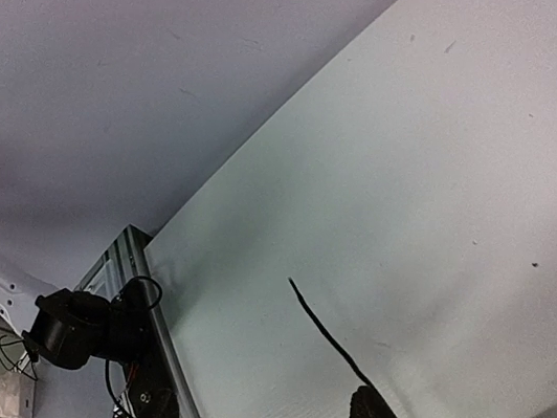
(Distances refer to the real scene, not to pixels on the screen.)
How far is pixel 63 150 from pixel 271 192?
0.956ft

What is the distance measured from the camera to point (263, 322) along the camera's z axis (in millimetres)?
366

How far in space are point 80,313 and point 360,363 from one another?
29.4cm

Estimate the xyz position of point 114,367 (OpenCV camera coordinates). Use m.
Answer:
(-0.237, 0.229, 0.452)

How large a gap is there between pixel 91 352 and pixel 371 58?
20.27 inches

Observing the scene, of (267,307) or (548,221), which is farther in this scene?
(267,307)

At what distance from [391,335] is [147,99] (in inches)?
15.92

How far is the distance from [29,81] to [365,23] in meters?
0.496

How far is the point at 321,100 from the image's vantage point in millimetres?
477

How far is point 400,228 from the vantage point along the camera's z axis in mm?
330

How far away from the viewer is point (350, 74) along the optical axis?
1.547 ft

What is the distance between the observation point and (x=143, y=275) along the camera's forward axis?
0.501 meters

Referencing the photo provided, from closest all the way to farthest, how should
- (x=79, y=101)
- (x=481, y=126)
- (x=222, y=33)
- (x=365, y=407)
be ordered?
1. (x=365, y=407)
2. (x=481, y=126)
3. (x=79, y=101)
4. (x=222, y=33)

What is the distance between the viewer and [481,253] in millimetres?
275

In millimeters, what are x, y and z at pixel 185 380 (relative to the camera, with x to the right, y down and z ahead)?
(-109, 203, 384)

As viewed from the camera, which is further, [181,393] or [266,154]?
[266,154]

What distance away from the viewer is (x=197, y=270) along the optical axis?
0.458 m

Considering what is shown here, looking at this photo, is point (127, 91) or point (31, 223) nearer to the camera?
point (127, 91)

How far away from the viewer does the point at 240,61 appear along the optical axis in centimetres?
47.4

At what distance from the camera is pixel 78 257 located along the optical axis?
1.749 feet

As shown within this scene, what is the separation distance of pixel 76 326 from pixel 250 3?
44.8cm

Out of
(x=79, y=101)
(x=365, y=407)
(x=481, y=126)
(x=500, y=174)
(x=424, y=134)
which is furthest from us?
(x=79, y=101)

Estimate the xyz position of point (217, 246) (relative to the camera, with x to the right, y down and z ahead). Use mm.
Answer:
(-79, 48, 457)
